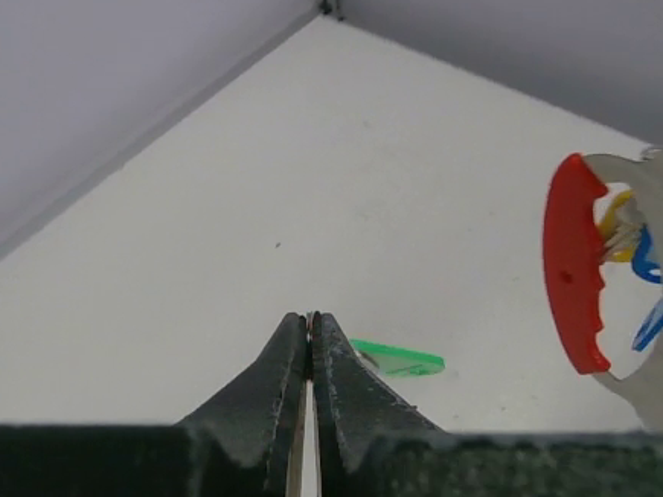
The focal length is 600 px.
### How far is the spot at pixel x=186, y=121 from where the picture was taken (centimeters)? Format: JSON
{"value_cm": 77.5}

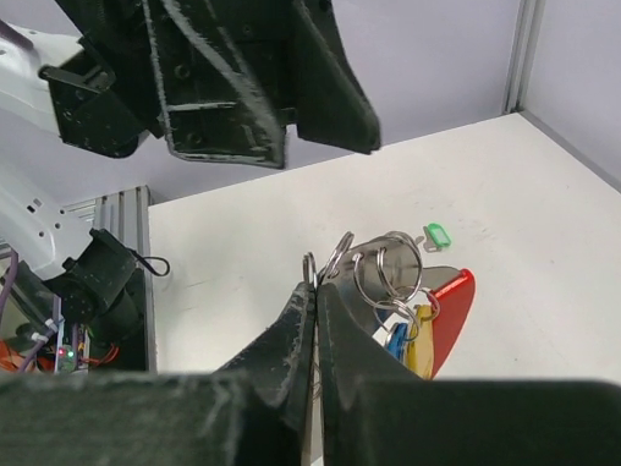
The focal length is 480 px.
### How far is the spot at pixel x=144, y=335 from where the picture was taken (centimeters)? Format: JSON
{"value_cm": 60.2}

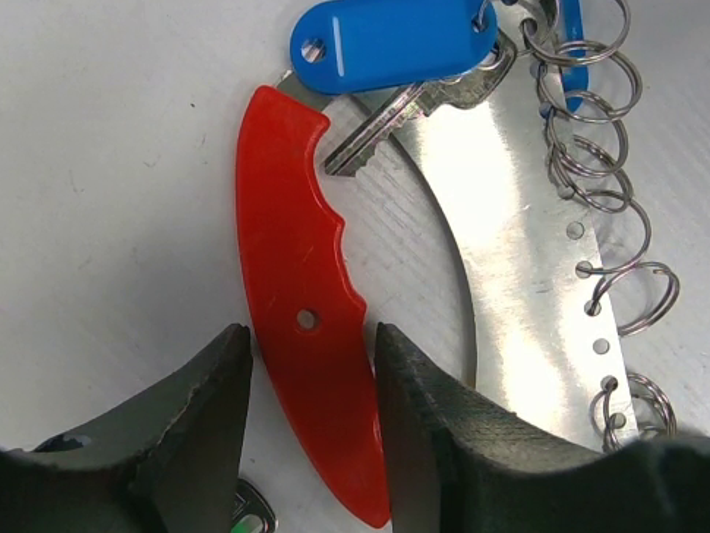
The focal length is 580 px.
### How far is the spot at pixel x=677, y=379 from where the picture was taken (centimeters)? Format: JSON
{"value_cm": 16.0}

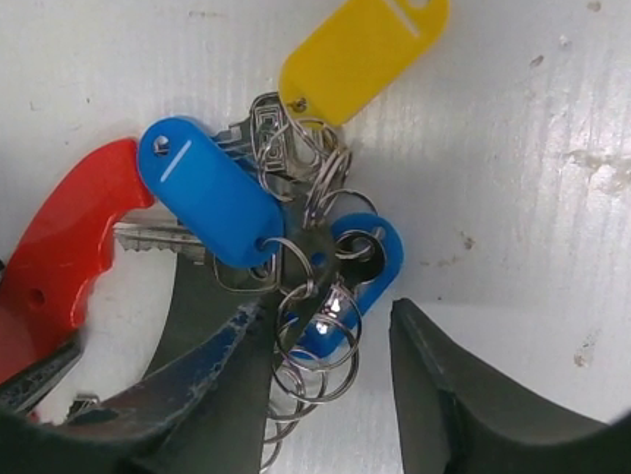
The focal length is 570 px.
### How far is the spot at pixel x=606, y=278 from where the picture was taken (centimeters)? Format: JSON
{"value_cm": 14.1}

